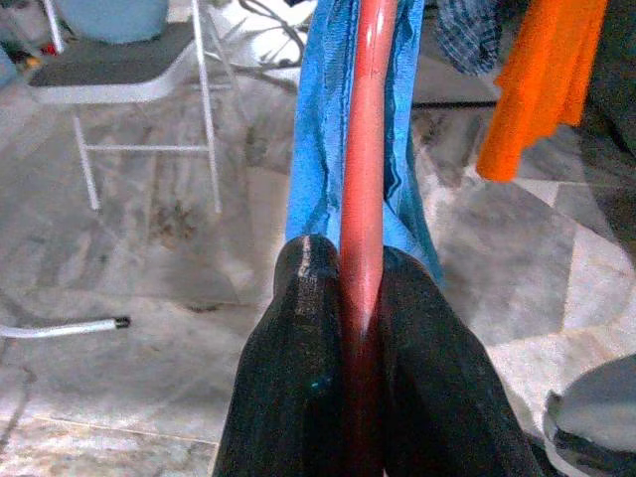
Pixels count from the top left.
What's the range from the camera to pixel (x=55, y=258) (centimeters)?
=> 108.0cm
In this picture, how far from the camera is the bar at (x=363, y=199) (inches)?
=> 3.6in
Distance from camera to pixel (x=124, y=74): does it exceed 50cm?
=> yes
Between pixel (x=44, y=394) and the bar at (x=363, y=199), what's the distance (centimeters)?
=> 103.3cm
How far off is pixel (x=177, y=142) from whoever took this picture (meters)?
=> 1.346m
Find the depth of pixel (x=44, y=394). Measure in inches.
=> 33.8in
